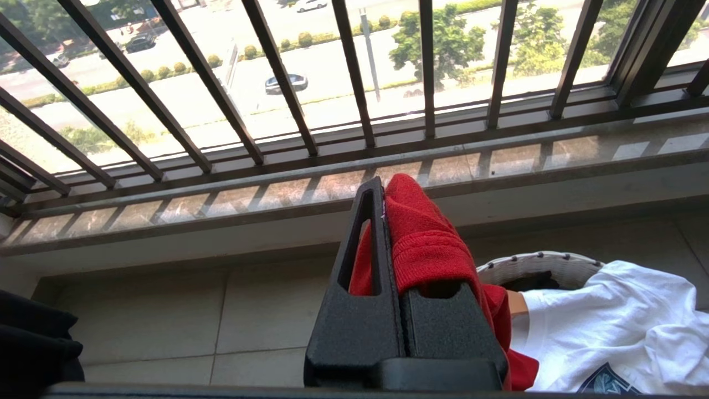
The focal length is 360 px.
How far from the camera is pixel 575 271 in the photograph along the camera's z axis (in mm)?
567

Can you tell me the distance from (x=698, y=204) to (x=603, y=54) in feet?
1.641

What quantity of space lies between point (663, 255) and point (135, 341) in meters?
1.385

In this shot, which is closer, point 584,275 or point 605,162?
point 584,275

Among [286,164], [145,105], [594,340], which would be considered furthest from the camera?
[286,164]

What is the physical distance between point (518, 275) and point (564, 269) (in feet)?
0.234

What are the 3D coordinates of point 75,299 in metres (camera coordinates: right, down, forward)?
(-0.865, 0.288, 1.109)

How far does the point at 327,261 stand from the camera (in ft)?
3.328

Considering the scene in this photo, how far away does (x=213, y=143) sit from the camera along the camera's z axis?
81.9 cm

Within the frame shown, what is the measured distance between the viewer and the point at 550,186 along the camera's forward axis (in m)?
0.786

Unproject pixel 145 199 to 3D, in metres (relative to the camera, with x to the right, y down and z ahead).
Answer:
(-0.515, -0.019, 0.882)

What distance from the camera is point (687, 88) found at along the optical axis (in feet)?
2.288

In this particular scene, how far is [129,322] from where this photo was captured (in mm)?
1032

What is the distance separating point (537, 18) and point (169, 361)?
1130 millimetres

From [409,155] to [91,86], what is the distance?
63.8cm

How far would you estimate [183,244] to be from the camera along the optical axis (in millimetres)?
936

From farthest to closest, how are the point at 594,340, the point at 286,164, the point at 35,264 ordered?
the point at 35,264
the point at 286,164
the point at 594,340

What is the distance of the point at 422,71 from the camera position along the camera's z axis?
2.207 ft

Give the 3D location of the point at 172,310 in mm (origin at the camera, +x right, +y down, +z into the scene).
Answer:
(-519, 297, 1023)

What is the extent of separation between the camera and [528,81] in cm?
72.3

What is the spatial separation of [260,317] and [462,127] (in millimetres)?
696

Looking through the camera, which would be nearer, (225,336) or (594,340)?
(594,340)

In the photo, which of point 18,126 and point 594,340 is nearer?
point 594,340
